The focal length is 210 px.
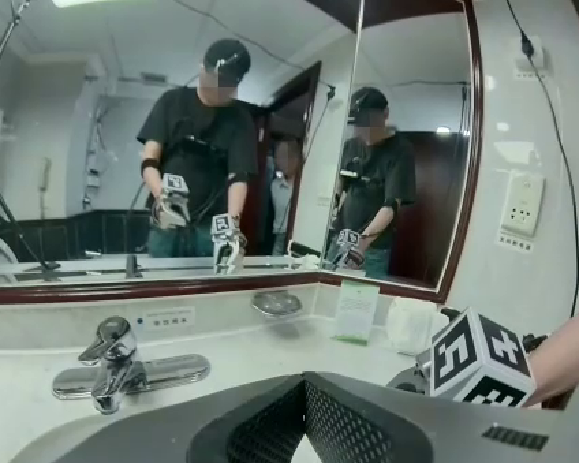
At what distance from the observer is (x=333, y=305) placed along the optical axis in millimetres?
523

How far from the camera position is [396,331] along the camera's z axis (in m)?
0.419

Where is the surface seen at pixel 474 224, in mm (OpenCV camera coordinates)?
(497, -40, 444)

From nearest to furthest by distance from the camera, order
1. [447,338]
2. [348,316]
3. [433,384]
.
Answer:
[433,384]
[447,338]
[348,316]

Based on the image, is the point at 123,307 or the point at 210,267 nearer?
the point at 123,307

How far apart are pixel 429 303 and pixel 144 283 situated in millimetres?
661

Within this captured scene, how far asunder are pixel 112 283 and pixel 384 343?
1.977ft

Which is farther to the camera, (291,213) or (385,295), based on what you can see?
(291,213)

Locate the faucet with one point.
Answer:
[114, 362]

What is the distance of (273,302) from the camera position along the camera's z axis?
42.5cm

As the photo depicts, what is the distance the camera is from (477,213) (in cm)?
44.1

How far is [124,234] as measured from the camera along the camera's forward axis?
1.952m

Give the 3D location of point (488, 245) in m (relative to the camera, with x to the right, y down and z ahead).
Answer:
(0.514, 0.012, 0.405)

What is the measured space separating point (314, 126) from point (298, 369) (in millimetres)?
1097

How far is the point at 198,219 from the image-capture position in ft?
3.135

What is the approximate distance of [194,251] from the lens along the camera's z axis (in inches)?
38.35

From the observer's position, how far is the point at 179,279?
1.176ft

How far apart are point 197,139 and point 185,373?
3.012ft
